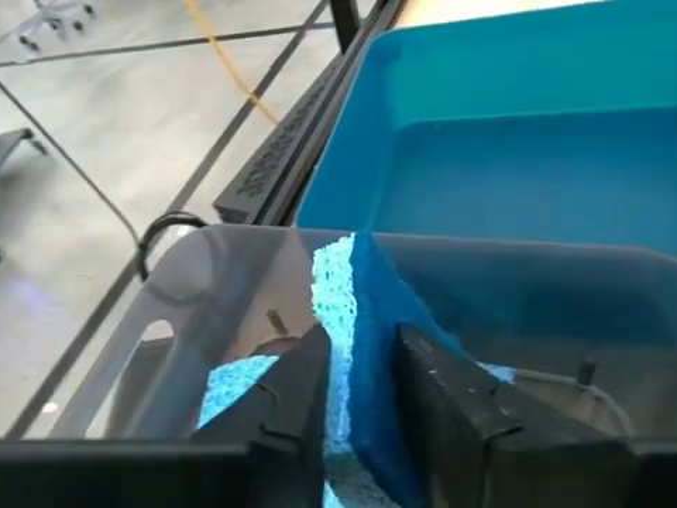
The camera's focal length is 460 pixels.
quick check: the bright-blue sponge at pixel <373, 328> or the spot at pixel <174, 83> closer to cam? the bright-blue sponge at pixel <373, 328>
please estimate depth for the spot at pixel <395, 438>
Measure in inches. 3.5 inches
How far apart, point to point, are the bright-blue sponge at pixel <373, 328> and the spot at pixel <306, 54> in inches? 95.2 inches
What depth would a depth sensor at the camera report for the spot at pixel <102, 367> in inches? 7.2 inches
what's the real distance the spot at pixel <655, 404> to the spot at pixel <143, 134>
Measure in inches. 93.8 inches
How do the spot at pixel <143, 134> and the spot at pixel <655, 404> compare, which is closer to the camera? the spot at pixel <655, 404>
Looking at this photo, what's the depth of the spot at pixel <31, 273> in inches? 68.7 inches
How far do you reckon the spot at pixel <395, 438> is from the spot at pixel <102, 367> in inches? 5.7 inches
